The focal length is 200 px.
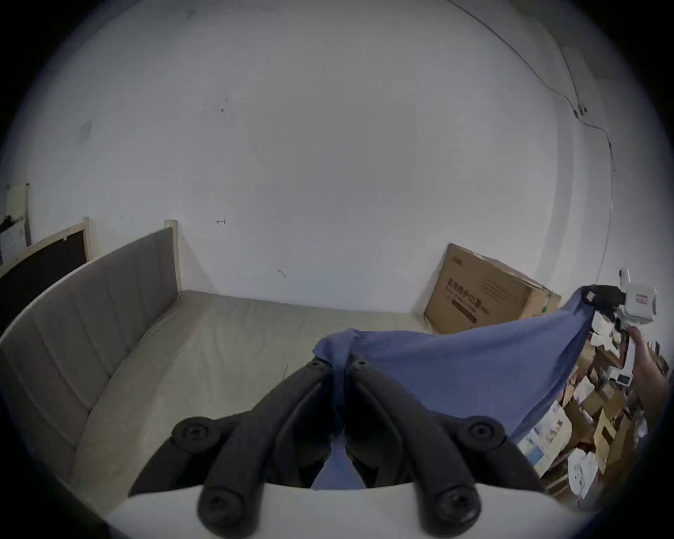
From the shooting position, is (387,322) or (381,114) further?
(387,322)

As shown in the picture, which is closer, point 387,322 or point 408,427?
point 408,427

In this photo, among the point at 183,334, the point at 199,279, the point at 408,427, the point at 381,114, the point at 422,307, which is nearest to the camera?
the point at 408,427

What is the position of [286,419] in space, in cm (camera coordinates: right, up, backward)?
(-1.7, -5.1, -5.5)

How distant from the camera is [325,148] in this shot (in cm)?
79.5

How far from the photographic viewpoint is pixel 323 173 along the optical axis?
840mm

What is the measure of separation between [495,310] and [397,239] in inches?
24.17

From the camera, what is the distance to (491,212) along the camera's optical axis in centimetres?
105.2

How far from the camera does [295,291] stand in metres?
1.039

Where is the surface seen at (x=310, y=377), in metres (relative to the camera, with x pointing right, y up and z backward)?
(-0.012, -0.048, -0.082)

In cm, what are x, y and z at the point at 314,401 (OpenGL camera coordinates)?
(-1.0, -5.5, -7.2)

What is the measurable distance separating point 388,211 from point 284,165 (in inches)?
21.72

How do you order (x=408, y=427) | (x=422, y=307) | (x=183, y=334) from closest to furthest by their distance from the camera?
(x=408, y=427) < (x=183, y=334) < (x=422, y=307)

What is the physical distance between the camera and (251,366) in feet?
1.987

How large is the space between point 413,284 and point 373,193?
59.2 cm

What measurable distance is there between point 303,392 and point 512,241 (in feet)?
5.934

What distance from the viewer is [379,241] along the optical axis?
101.1cm

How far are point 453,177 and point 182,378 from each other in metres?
1.536

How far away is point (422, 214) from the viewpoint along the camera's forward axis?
3.260 ft

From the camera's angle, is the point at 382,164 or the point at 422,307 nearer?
the point at 382,164

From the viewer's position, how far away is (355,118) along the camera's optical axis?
75.3 centimetres

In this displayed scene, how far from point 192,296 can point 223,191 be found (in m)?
0.566

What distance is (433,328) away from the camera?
108.2cm
